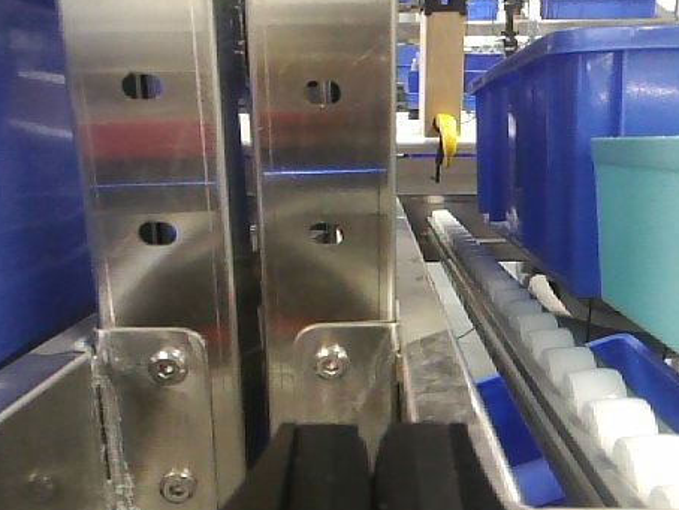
How far away from the viewer does the point at (353, 171) sit? A rough figure will do. 10 in
Check: the point at (17, 286) nearer than 7 in to camera? no
Calculate the distance from the point at (266, 438) to the point at (349, 362). A rough figure will do. 2 in
Nearer to camera: the point at (349, 362), or the point at (648, 90)? the point at (349, 362)
Give me the range from the camera to the point at (355, 15). A rough figure will do. 9 in
is the point at (266, 438) closer than 16 in to the camera yes
What's the range from the camera to the point at (310, 353)? A rough figure will do. 11 in
